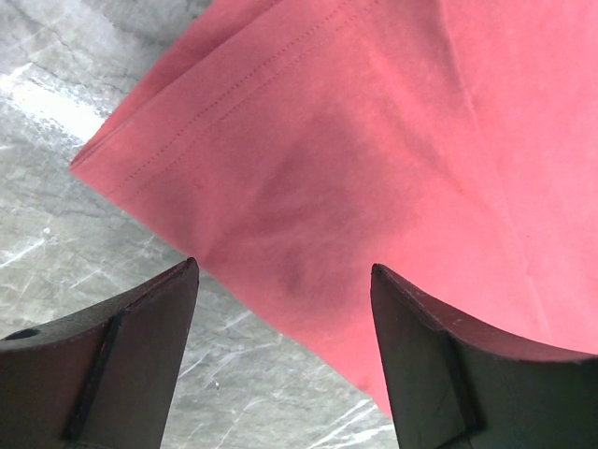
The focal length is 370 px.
Query: depth of the spot at pixel x=538, y=228
Report lengths in m.
Result: 0.217 m
Query: How far back from the lens is the spot at pixel x=367, y=181, in m?
Result: 0.173 m
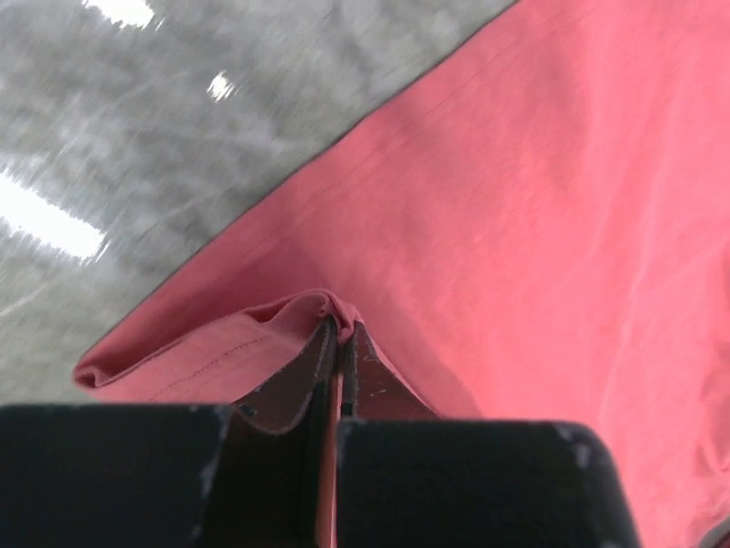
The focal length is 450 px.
Query: depth of the spot at pixel x=676, y=280
Report lengths in m.
Result: 0.304 m
Query: How far back from the lens is the spot at pixel x=59, y=172, in m?
Result: 0.149 m
